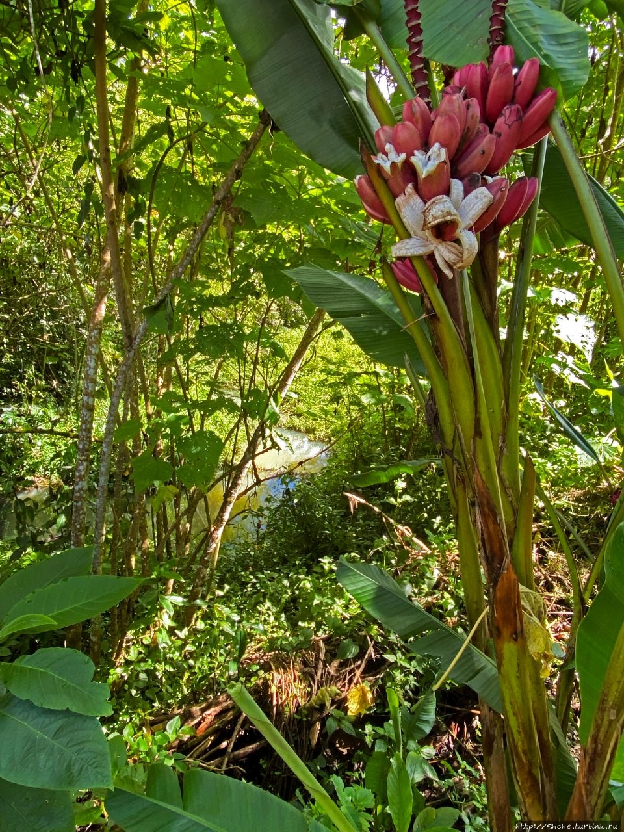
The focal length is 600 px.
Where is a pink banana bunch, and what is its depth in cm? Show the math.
Position in the image: (458, 164)
Endpoints: (395, 275), (530, 59)
Size in the image = √((530 − 395)² + (275 − 59)²) = 255 px
Real size ≈ 21.8 cm
Distance = focal length × real size ÷ size in the image = 600 × 21.8 ÷ 255 = 51.3 cm
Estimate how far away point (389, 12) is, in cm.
71.9
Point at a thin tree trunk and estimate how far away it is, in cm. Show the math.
Position in the image: (242, 469)
Endpoints: (184, 621), (317, 309)
Size in the image = √((317 − 184)² + (621 − 309)²) = 339 px
Real size ≈ 100.8 cm
Distance = focal length × real size ÷ size in the image = 600 × 100.8 ÷ 339 = 178.4 cm
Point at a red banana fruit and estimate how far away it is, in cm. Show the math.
Position in the image: (505, 137)
Endpoints: (492, 175), (516, 104)
Size in the image = √((516 − 492)² + (175 − 104)²) = 75 px
Real size ≈ 6.5 cm
Distance = focal length × real size ÷ size in the image = 600 × 6.5 ÷ 75 = 52.0 cm
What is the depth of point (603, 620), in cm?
56.2
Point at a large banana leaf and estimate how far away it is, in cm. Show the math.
Position in the image: (418, 623)
Endpoints: (338, 561), (502, 703)
Size in the image = √((502 − 338)² + (703 − 561)²) = 217 px
Real size ≈ 29.0 cm
Distance = focal length × real size ÷ size in the image = 600 × 29.0 ÷ 217 = 80.2 cm
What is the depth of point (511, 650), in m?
0.557
